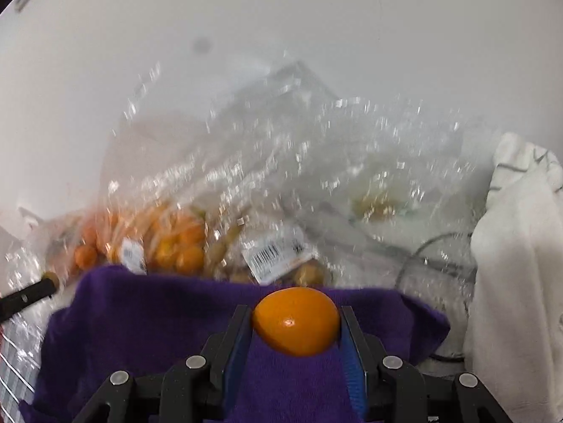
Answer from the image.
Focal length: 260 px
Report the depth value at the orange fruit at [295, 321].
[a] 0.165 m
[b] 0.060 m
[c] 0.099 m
[c]
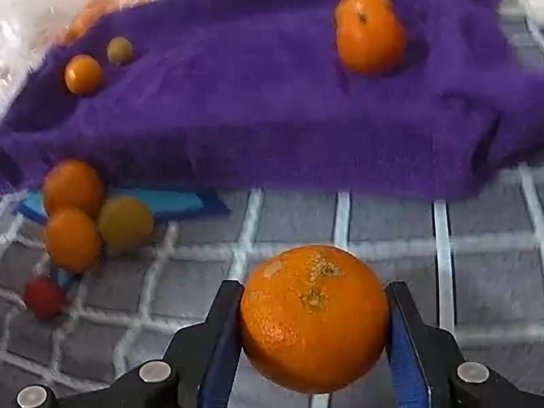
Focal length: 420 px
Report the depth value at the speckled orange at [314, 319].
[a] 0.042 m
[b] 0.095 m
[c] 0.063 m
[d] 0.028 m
[b]
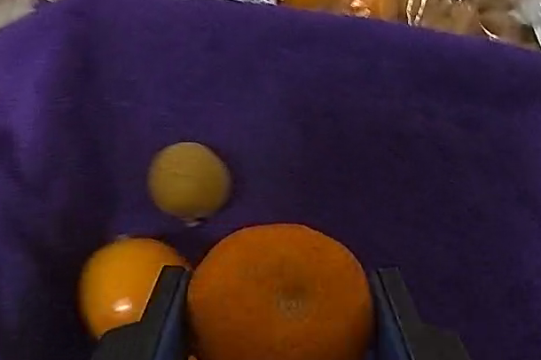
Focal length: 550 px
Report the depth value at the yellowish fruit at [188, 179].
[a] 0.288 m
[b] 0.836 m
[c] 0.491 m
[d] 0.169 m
[d]
